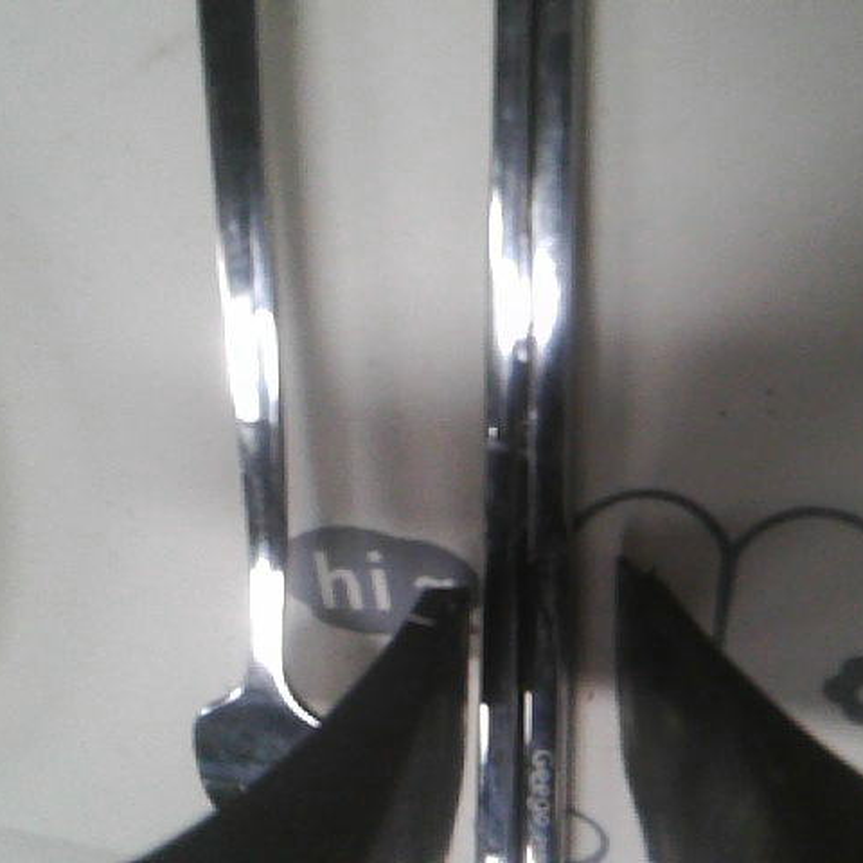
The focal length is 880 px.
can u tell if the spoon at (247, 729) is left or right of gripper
left
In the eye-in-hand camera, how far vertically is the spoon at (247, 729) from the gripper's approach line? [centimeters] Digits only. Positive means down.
2.0
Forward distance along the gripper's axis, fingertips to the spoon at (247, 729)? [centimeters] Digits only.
0.9
